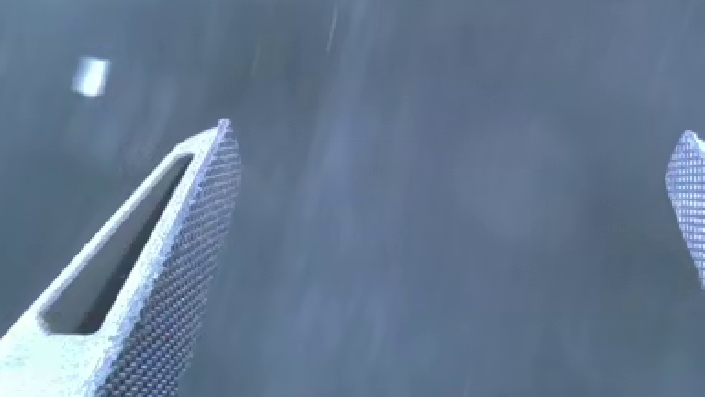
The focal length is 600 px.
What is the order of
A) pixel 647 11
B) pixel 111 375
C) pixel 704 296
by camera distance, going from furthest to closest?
pixel 647 11 > pixel 704 296 > pixel 111 375

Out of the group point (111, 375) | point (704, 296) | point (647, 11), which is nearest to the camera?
point (111, 375)

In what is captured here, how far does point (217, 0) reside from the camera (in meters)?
0.358

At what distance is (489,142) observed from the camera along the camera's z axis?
0.317 meters

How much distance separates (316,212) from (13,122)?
179 millimetres

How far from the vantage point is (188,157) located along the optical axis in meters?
0.120

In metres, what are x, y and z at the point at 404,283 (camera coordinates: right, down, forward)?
(0.027, 0.043, 0.303)

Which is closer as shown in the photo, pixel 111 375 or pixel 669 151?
pixel 111 375

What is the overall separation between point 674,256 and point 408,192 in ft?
0.461

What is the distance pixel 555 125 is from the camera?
31.5 centimetres

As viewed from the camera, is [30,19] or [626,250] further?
[30,19]

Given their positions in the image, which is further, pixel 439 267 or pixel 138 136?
pixel 138 136

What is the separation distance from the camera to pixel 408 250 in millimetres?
307

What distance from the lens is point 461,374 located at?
289 mm

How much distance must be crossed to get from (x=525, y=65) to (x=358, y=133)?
102mm

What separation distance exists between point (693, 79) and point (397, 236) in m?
0.187

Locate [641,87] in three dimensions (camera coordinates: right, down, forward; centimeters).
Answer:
(16.1, -6.2, 31.5)

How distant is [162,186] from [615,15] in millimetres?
304

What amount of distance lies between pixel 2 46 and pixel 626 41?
360 millimetres

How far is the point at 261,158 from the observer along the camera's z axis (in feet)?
1.075

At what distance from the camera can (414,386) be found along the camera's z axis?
29.0cm

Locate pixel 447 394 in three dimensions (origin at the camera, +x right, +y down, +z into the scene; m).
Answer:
(0.046, 0.094, 0.287)

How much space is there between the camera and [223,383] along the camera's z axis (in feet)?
0.988
